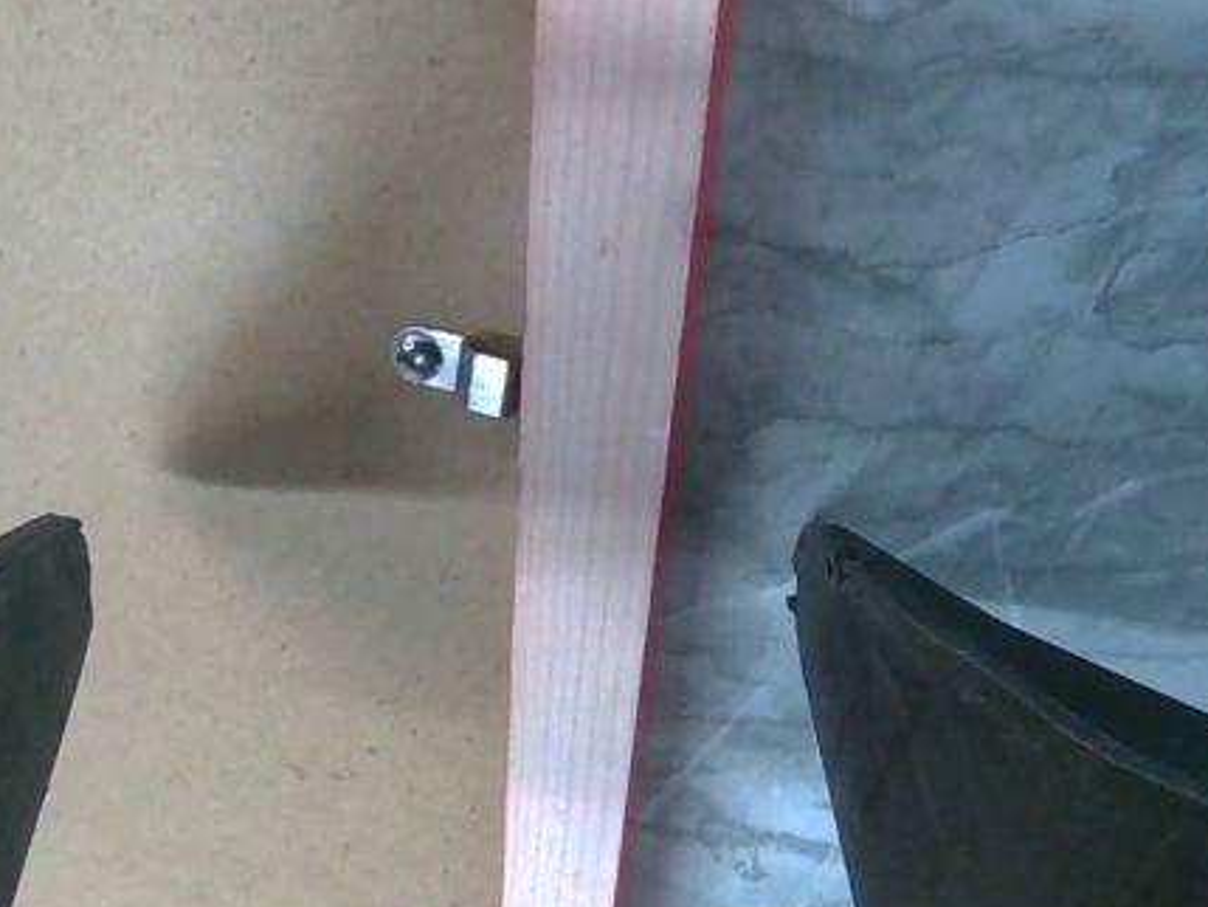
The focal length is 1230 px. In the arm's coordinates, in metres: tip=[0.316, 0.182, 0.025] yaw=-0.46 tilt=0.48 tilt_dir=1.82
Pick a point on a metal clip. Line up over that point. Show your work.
Metal clip: pixel (457, 370)
Where the gripper would land: (465, 503)
Error right in the picture ≈ -0.001 m
Error up in the picture ≈ 0.020 m
Picture right, in the arm's axes = (cos(yaw), sin(yaw)) = (cos(-0.46), sin(-0.46)) = (0.896, -0.444)
Picture up, in the arm's axes = (-sin(yaw), cos(yaw)) = (0.444, 0.896)
Move = error right × picture right + error up × picture up = -0.001 × (0.896, -0.444) + 0.020 × (0.444, 0.896) = (0.008, 0.018) m
Goal = tip + move = (0.316, 0.182) + (0.008, 0.018) = (0.324, 0.200) m
Distance to move = √(0.008² + 0.018²) = 0.01970 m
Lined up before moving (within 0.02 m)? 0.01970 < 0.02, so yes
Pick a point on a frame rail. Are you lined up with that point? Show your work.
Frame rail: pixel (620, 291)
Where the gripper would land: (465, 503)
Error right in the picture ≈ 0.019 m
Error up in the picture ≈ 0.034 m
Picture right, in the arm's axes = (cos(yaw), sin(yaw)) = (cos(-0.46), sin(-0.46)) = (0.896, -0.444)
Picture up, in the arm's axes = (-sin(yaw), cos(yaw)) = (0.444, 0.896)
Move = error right × picture right + error up × picture up = 0.019 × (0.896, -0.444) + 0.034 × (0.444, 0.896) = (0.032, 0.022) m
Goal = tip + move = (0.316, 0.182) + (0.032, 0.022) = (0.348, 0.204) m
Distance to move = √(0.032² + 0.022²) = 0.039 m
Lined up (within 0.02 m)? 0.039 ≥ 0.02, so no
